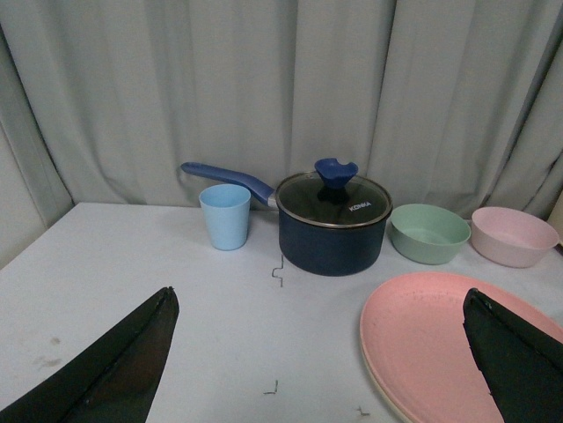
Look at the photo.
> To grasp the blue cup, what opening width is needed? No need to be exact. Say it as you would aloud.
Sixty-five millimetres.
> Quick check: how far is the pink plate at pixel x=415, y=345 from the pink bowl at pixel x=515, y=233? No need to be exact. Say it as you would aloud.
Three hundred thirty-six millimetres.
> What's the distance to the pink bowl at pixel x=515, y=233 from the camera position? No need to be exact. Say it as you would aloud.
Five hundred eighty-eight millimetres.
> Of the pink plate at pixel x=415, y=345 and the green bowl at pixel x=428, y=233, which is a longer way from the camera?
The green bowl.
> The length of the blue cup is what? No need to be exact. Say it as you would aloud.
One hundred two millimetres.
